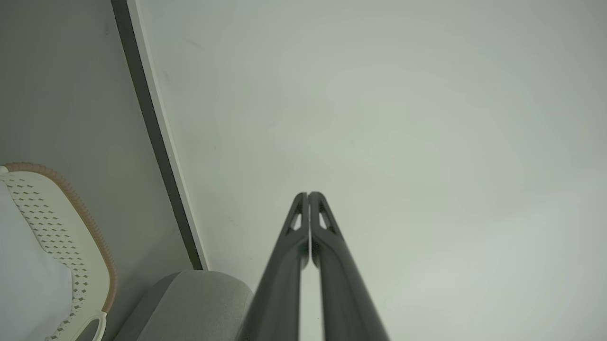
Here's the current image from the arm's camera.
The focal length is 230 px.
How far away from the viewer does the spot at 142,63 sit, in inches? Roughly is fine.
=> It's 23 inches away.
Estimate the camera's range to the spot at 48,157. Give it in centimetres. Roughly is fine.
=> About 42 centimetres from the camera.
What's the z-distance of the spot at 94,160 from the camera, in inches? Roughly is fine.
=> Somewhere near 20 inches.
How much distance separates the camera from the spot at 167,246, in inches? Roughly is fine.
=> 32 inches.
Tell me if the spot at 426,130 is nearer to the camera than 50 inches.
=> Yes.
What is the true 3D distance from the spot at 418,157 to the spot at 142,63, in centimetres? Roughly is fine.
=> It comes to 80 centimetres.
